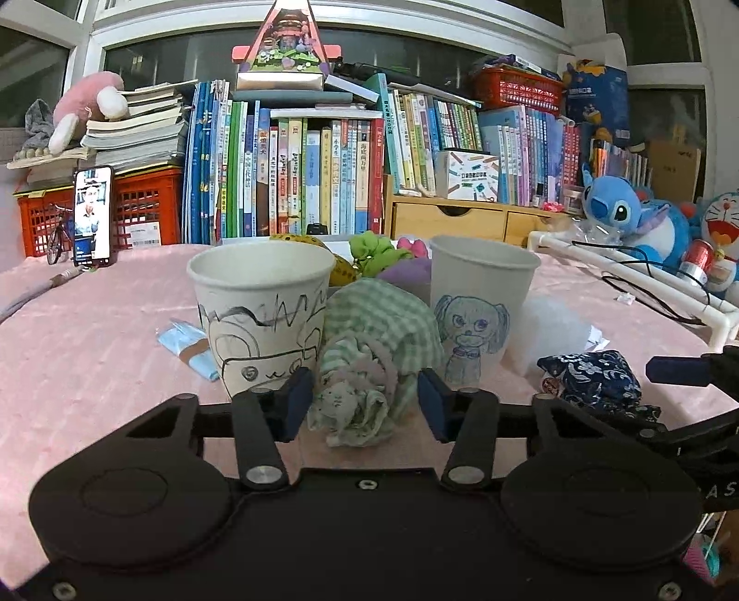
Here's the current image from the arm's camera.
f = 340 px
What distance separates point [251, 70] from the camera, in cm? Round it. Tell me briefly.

Looks like 55 centimeters.

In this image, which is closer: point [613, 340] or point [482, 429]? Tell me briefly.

Point [482, 429].

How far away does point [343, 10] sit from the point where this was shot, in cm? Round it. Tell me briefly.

61 centimeters.

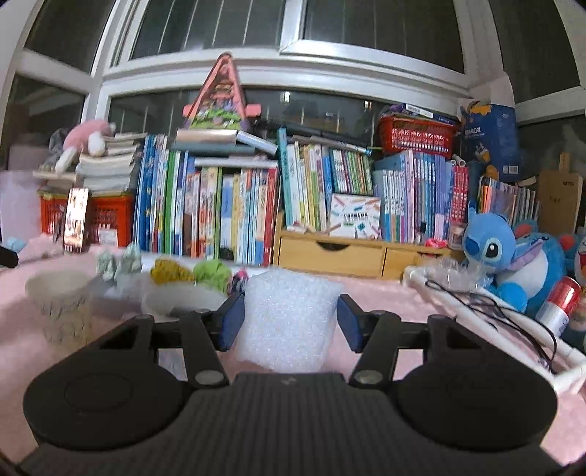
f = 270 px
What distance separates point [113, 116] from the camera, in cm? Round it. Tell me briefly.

Looks like 82 centimeters.

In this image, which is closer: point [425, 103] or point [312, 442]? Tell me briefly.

Point [312, 442].

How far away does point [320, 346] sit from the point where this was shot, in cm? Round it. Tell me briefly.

13 centimeters.

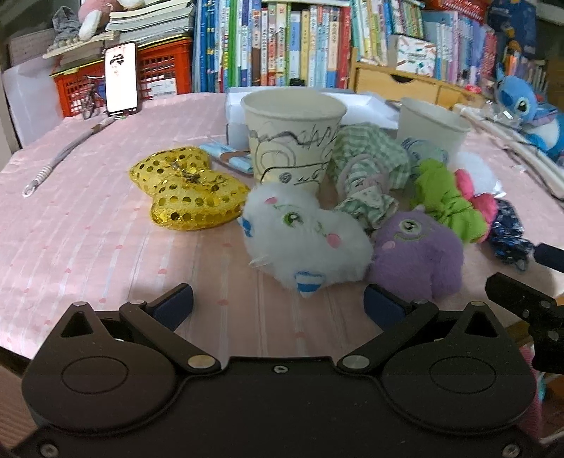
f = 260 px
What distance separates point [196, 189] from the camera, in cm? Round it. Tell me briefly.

Looks like 18 centimeters.

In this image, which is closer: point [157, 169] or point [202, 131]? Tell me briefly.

Point [157, 169].

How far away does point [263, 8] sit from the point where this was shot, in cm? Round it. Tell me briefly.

45 centimeters.

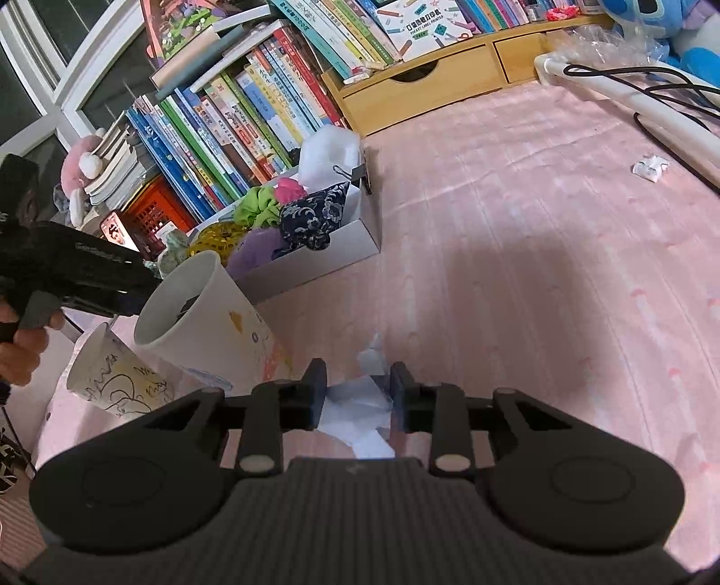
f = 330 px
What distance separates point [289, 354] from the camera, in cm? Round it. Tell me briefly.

Looks like 24 centimeters.

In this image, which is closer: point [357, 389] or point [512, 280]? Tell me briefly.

Point [357, 389].

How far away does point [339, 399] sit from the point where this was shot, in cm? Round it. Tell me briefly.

14 centimeters.

